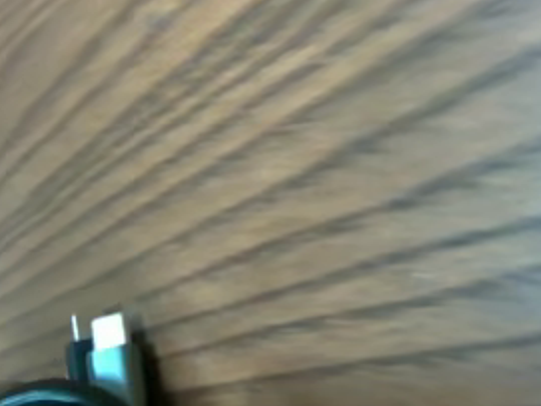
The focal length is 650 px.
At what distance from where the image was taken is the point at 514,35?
0.265 feet

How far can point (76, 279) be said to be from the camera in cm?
15.5

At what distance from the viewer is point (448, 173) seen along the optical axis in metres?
0.087

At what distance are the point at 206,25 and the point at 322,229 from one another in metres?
0.046

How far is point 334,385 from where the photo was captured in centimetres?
10.1

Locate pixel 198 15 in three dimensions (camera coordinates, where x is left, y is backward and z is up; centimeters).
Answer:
(1.3, -12.2, 3.5)

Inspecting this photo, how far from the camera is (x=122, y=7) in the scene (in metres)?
0.139

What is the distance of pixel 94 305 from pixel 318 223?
7.0 centimetres

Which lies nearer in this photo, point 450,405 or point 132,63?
point 450,405

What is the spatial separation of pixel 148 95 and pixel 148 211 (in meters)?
0.024

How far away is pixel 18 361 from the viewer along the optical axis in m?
0.178

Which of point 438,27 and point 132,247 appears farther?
point 132,247

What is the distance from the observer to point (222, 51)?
0.386ft

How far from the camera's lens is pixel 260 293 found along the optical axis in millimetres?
112

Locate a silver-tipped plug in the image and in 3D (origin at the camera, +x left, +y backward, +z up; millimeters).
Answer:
[112, 355], at (33, -133, -32)

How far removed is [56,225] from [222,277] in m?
0.063

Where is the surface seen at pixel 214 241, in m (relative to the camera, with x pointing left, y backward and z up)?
(0.010, -0.120, -0.007)

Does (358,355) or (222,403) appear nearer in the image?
(358,355)
